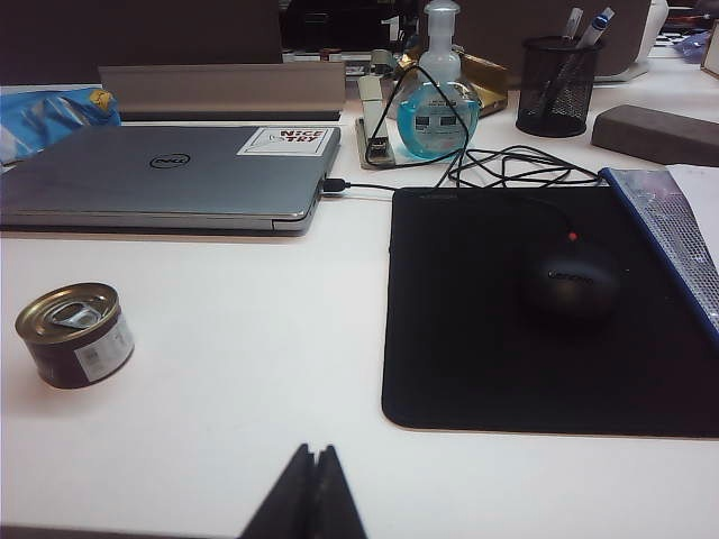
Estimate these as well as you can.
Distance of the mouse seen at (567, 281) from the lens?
31.8 centimeters
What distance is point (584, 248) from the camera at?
34.3 centimeters
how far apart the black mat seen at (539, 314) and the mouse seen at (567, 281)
2.8 centimeters
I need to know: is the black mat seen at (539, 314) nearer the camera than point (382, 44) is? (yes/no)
yes
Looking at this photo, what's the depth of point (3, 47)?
79.7 centimeters
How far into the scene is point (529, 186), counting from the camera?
50.1 centimeters
